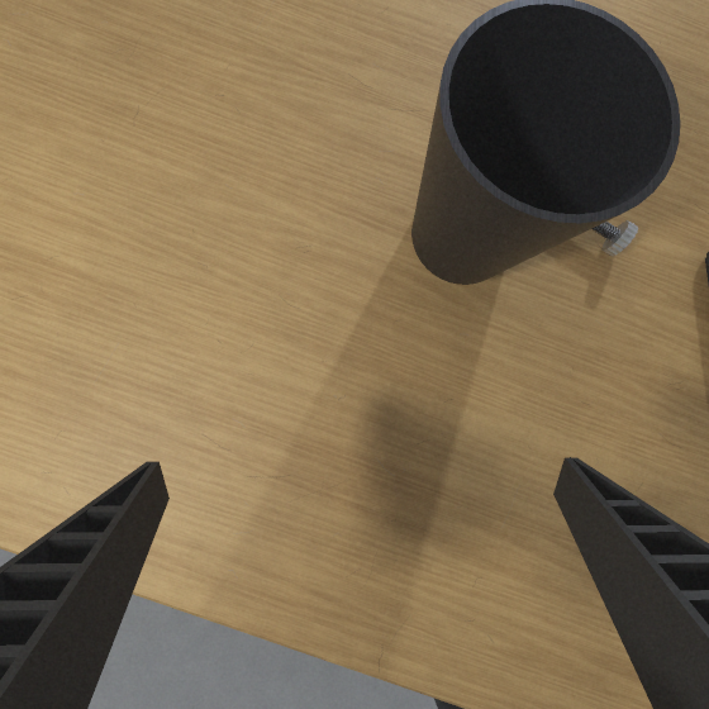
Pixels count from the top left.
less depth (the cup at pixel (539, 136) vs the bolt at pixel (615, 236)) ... the cup
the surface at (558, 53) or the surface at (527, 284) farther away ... the surface at (527, 284)
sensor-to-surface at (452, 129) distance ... 14 centimetres
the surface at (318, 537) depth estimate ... 22 centimetres
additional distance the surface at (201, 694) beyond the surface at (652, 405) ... 75 centimetres
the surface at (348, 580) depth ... 21 centimetres
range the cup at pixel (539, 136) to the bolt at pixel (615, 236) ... 8 centimetres
